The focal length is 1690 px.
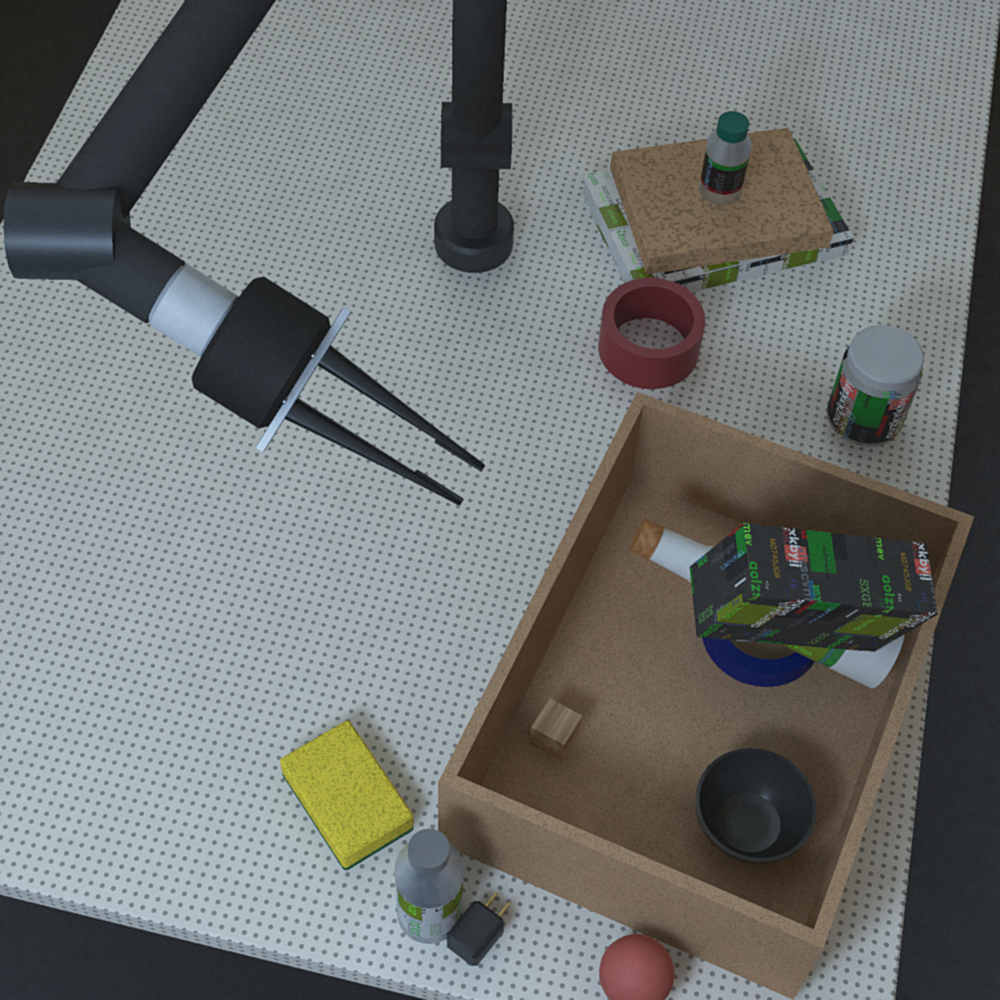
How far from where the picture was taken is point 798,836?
133.6cm

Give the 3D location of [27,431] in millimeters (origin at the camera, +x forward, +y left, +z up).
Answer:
(1558, 436, 63)

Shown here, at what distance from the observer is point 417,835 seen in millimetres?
1213

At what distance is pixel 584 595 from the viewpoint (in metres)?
1.476

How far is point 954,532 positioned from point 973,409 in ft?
3.408

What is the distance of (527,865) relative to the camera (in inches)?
51.38

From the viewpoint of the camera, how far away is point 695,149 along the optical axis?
5.613 feet

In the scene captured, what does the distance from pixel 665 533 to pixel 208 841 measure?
0.444m

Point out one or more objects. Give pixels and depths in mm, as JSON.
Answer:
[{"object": "bottle", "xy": [726, 160], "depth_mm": 1618}]

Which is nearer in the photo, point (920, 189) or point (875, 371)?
point (875, 371)

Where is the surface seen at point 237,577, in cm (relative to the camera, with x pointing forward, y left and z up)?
(147.9, 23.0, -6.8)

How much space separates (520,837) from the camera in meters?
1.266

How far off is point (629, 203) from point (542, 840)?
695 mm

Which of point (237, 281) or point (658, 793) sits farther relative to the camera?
point (237, 281)

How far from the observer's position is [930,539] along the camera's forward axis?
1425mm

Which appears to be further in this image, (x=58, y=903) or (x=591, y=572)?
(x=591, y=572)

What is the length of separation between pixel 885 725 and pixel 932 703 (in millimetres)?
862

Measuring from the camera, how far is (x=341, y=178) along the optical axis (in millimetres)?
1745
